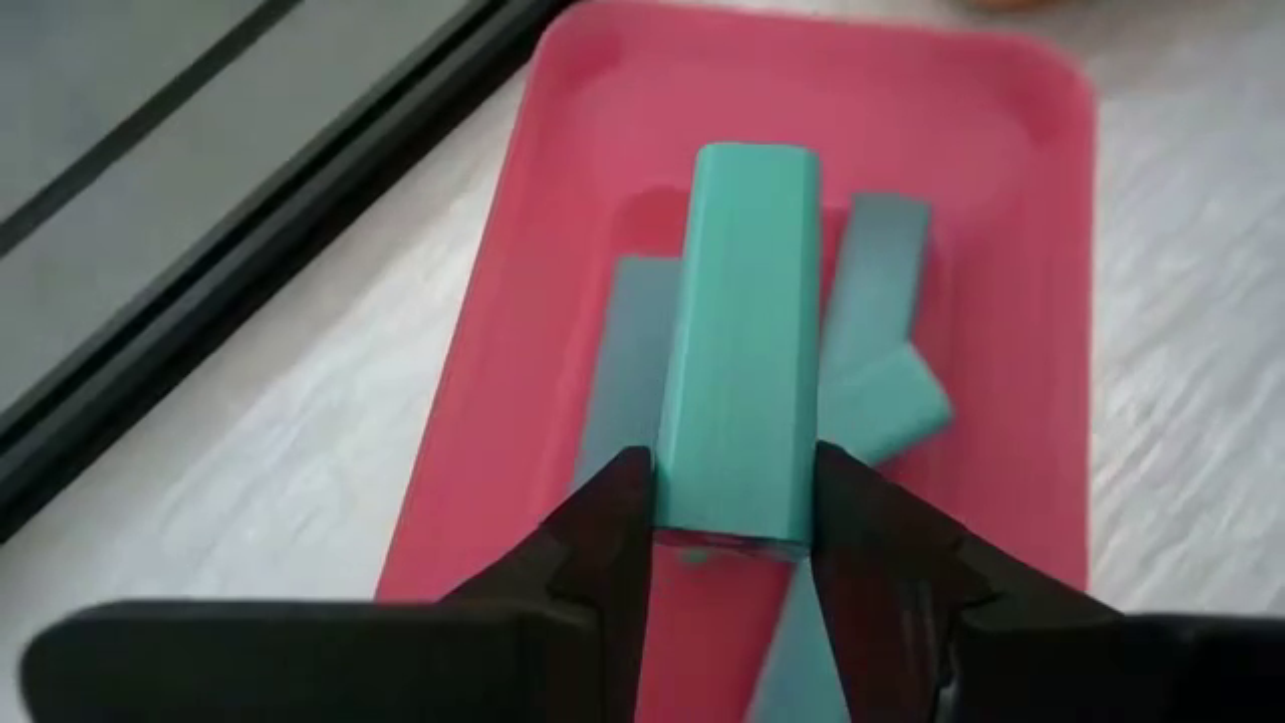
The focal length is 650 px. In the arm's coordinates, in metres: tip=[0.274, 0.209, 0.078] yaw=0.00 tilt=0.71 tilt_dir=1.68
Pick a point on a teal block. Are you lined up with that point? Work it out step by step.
Teal block: pixel (741, 362)
Going straight down, the gripper lands at: (708, 481)
Error right in the image ≈ 0.006 m
Error up in the image ≈ 0.015 m
Image right, in the arm's axes = (cos(yaw), sin(yaw)) = (cos(0.00), sin(0.00)) = (1.000, 0.000)
Image up, in the arm's axes = (-sin(yaw), cos(yaw)) = (0.000, 1.000)
Move = error right · image right + error up · image up = 0.006 · (1.000, 0.000) + 0.015 · (0.000, 1.000) = (0.006, 0.015) m
New position = tip + move = (0.274, 0.209) + (0.006, 0.015) = (0.280, 0.224) m
Length of the move = √(0.006² + 0.015²) = 0.016 m
Lined up (within 0.02 m)? 0.016 < 0.02, so yes
